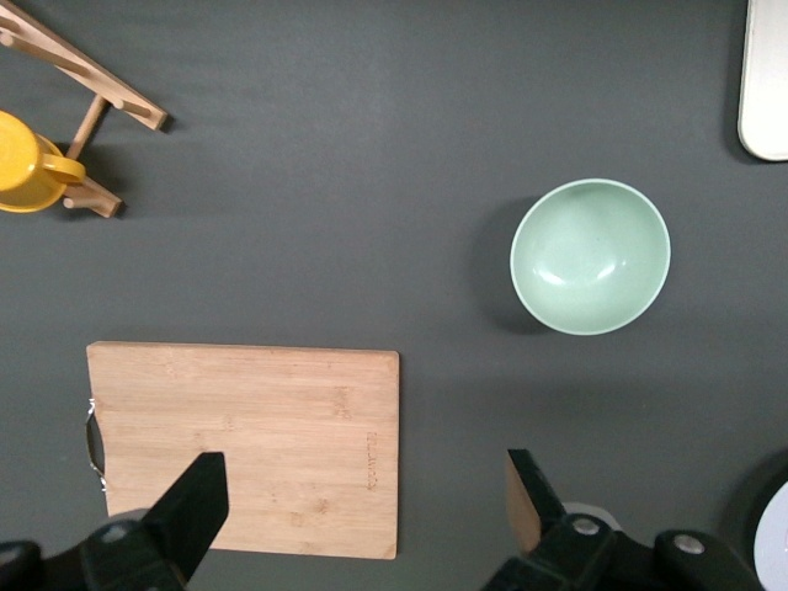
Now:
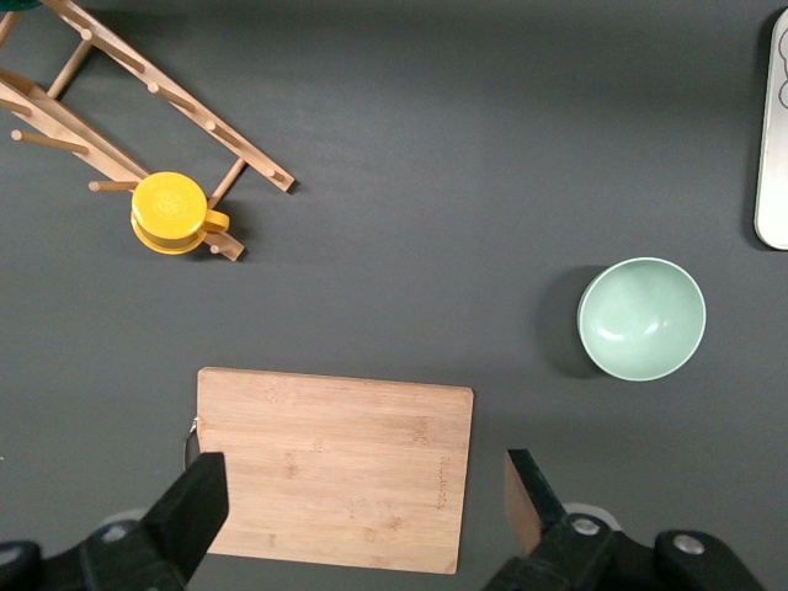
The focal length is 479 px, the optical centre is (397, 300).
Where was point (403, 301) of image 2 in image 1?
[309, 253]
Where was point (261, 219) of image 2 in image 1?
[136, 166]
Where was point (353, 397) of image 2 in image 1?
[261, 367]
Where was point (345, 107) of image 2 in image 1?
[217, 19]
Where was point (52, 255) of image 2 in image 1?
out of view
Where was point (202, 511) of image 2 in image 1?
on the gripper
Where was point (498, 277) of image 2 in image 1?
[418, 218]
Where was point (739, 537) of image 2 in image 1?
[723, 509]
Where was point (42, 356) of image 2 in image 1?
out of view
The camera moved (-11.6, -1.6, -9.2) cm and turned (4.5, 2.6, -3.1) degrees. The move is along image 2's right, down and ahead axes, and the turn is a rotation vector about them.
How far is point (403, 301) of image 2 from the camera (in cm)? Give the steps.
Same point in image 1: (309, 253)
Lens distortion: small
With the camera's turn undone = (309, 253) rotated by (-4.5, -2.6, 3.1) degrees = (289, 285)
Shift in x = 289 - 403 = -114 px
Pixels from centre = 289 - 397 = -108 px
Depth = (focal length * move right - pixels from centre * move ahead) / shift = (479 * (-11.6) - (-108) * (-9.2)) / (-114) = (-5556.4 - 993.6) / (-114) = -6550 / (-114) = 57.5 cm
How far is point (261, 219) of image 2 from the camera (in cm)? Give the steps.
Same point in image 1: (136, 166)
Lens distortion: small
With the camera's turn undone = (136, 166) rotated by (-4.5, -2.6, 3.1) degrees = (119, 188)
Shift in x = 119 - 261 = -142 px
Pixels from centre = 119 - 397 = -278 px
Depth = (focal length * move right - pixels from centre * move ahead) / shift = (479 * (-11.6) - (-278) * (-9.2)) / (-142) = (-5556.4 - 2557.6) / (-142) = -8114 / (-142) = 57.1 cm
